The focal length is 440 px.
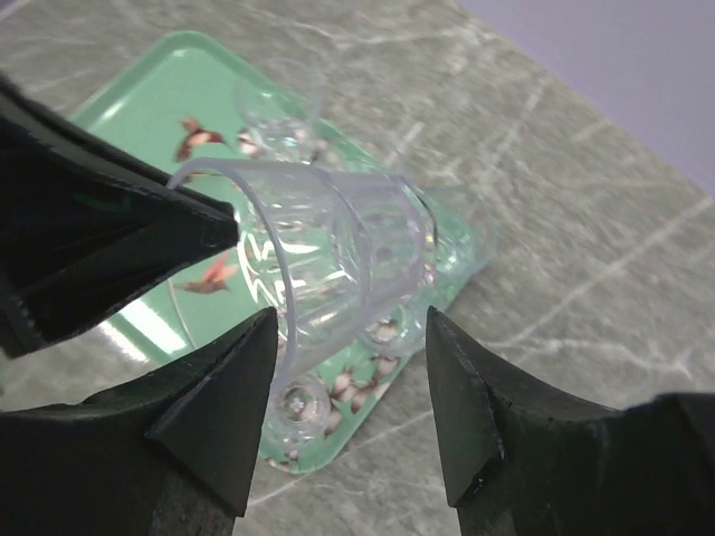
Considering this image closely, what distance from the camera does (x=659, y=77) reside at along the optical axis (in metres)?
0.466

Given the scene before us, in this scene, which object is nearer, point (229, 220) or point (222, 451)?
point (222, 451)

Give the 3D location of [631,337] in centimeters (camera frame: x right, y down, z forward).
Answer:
(28.5, 7.7, 46.8)

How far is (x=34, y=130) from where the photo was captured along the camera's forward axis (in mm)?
117

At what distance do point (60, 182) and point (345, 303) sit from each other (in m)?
0.095

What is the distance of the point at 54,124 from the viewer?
0.131 meters

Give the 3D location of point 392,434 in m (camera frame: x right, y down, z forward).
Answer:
(0.026, 0.166, 0.431)

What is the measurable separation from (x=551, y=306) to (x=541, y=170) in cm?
16.1

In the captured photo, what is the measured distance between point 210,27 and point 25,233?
0.507m

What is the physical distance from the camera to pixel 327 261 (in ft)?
0.489

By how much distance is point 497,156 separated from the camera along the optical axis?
51.3 centimetres

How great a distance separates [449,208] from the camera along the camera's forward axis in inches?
19.44

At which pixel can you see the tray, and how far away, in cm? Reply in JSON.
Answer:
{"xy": [134, 102], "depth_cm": 50.3}

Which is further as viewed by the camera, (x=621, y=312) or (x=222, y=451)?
(x=621, y=312)

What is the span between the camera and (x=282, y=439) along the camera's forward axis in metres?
0.420

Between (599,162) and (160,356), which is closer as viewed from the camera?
(160,356)

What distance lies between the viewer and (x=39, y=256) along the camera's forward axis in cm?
13.3

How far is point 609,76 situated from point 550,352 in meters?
0.325
